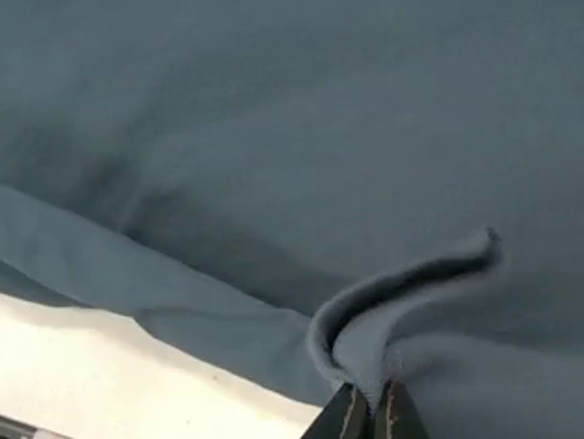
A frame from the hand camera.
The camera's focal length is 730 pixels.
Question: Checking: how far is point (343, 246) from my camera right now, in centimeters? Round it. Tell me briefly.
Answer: In camera coordinates, point (343, 246) has a depth of 41 cm.

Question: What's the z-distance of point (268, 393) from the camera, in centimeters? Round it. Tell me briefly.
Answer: From the lens, point (268, 393) is about 44 cm away.

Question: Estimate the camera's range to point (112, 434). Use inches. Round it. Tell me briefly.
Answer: In this image, the depth of point (112, 434) is roughly 20 in.

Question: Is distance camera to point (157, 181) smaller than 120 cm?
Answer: Yes.

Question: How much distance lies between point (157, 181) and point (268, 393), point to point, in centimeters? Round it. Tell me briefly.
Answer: The vector from point (157, 181) to point (268, 393) has a length of 16 cm.

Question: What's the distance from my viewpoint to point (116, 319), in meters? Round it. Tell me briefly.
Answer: Looking through the camera, point (116, 319) is about 0.51 m away.

